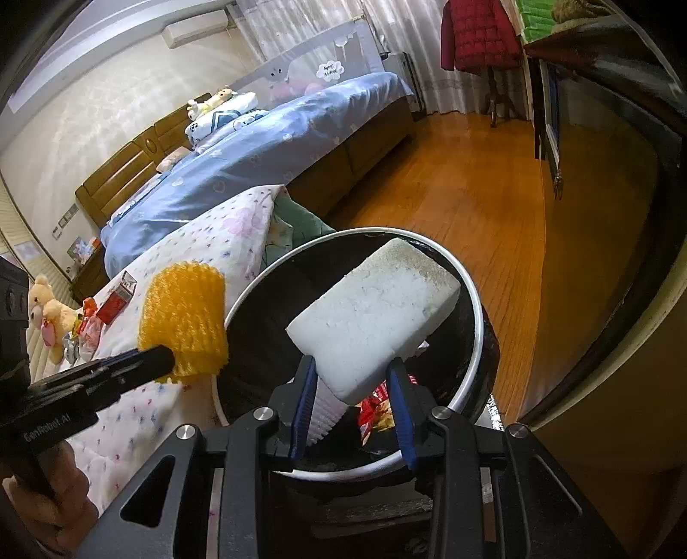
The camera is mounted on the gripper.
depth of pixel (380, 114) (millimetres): 1165
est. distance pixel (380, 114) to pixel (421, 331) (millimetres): 1442
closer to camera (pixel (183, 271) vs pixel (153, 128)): pixel (183, 271)
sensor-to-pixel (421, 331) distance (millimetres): 115
